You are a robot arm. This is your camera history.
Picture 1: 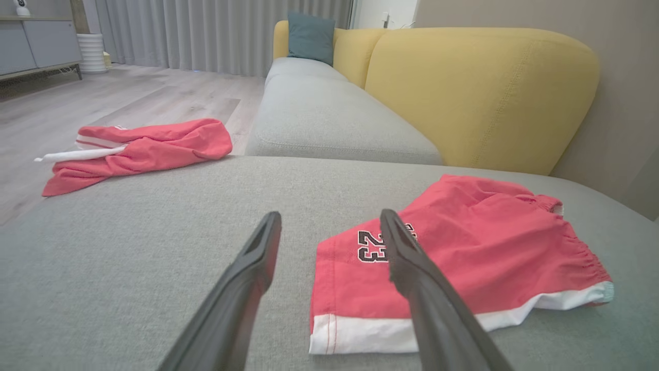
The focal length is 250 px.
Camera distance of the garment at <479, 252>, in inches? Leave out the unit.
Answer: 9.8
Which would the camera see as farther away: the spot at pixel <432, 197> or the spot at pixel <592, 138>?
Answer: spot at pixel <592, 138>
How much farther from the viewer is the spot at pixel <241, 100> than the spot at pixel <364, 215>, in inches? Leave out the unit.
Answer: 75.1
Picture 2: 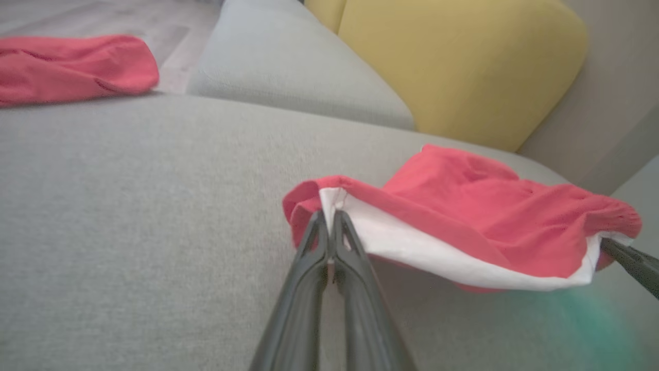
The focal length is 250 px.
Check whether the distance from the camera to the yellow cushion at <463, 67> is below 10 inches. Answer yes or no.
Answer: no
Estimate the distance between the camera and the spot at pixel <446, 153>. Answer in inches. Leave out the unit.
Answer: 10.8
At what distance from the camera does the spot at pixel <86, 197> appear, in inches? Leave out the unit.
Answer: 6.8
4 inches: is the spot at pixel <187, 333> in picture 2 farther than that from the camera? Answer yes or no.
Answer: yes
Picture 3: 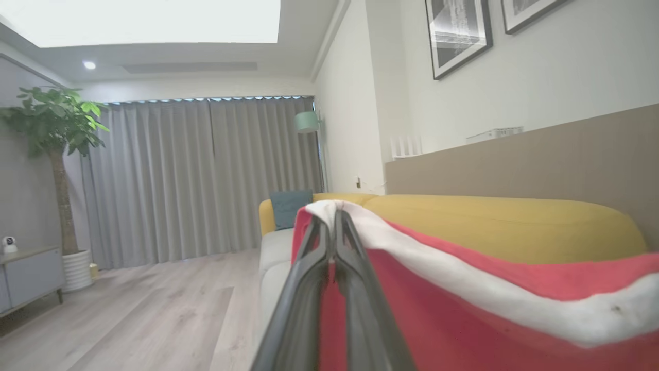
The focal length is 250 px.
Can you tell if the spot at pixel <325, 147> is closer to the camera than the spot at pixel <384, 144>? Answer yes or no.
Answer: no
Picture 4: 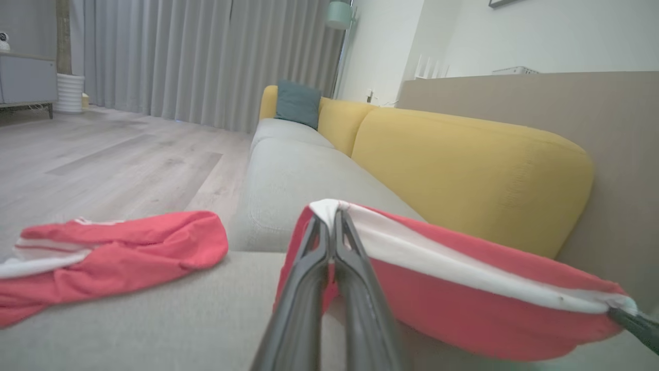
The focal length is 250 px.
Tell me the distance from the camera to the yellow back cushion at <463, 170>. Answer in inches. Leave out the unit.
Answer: 28.7
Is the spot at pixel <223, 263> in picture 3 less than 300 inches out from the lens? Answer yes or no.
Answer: yes
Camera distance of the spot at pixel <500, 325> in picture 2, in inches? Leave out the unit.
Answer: 7.7
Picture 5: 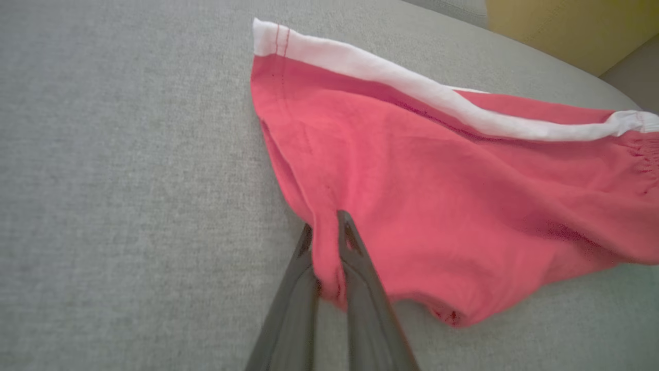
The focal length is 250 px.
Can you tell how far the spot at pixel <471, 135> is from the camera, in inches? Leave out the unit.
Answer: 6.5
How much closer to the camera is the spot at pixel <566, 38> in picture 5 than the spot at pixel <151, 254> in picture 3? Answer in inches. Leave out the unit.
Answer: 107.0
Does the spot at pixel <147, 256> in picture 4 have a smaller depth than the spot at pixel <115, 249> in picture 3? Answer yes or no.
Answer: yes
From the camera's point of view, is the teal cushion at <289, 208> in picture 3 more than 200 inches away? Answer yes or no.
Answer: no
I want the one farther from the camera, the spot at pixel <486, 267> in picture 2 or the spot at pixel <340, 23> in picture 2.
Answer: spot at pixel <340, 23> in picture 2
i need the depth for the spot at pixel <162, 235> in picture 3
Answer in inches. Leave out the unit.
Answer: 126.9
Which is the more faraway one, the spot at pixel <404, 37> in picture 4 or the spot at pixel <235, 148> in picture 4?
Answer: spot at pixel <235, 148> in picture 4
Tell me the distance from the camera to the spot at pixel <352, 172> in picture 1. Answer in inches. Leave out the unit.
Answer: 16.8
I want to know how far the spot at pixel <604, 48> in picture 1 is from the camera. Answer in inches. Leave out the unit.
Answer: 24.3
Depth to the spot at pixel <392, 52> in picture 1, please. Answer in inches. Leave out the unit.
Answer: 47.5
